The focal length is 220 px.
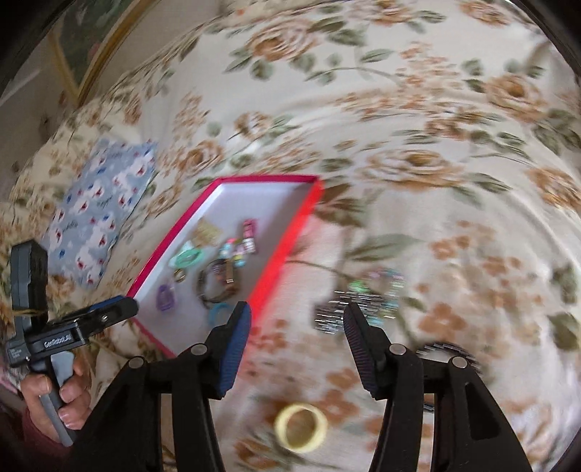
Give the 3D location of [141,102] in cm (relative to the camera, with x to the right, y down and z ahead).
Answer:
(-55.4, -52.6, 52.8)

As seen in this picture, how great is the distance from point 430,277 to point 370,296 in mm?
59

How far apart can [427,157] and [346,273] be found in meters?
0.23

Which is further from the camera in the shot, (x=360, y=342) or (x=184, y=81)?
(x=184, y=81)

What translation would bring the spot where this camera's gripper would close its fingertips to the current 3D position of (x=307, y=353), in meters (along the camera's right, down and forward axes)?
(0.009, 0.050, 0.041)

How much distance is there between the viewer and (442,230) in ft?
0.65

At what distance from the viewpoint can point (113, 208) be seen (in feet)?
1.70

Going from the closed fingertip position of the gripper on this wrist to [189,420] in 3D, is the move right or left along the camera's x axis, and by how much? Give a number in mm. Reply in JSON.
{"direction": "left", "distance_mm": 30}

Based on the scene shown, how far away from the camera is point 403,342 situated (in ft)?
0.49

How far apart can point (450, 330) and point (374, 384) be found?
4.82 inches

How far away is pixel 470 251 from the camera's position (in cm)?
17.0

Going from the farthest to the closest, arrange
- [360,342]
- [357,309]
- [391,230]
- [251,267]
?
[251,267], [391,230], [357,309], [360,342]

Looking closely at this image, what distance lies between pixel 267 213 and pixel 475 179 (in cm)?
30.2

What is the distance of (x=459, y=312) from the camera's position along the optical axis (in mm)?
144

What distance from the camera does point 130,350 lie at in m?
0.26

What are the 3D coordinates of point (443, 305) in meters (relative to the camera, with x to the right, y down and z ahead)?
(0.126, 0.048, 0.155)

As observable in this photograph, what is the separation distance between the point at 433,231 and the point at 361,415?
187 mm

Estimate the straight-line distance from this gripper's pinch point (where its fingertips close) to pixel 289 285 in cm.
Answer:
9.9

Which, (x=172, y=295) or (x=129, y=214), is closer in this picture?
(x=172, y=295)

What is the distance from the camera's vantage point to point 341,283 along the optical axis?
0.21 meters

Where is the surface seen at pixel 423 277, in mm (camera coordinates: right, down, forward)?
(117, 26, 179)

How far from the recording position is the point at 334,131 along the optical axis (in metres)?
0.41

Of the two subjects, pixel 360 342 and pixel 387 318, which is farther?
pixel 387 318

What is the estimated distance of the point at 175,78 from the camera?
445mm

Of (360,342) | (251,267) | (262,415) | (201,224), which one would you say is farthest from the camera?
(201,224)

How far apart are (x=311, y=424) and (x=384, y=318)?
4.04 inches

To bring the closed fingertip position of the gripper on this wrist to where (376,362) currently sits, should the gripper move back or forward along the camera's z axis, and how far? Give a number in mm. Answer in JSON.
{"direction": "back", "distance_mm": 59}
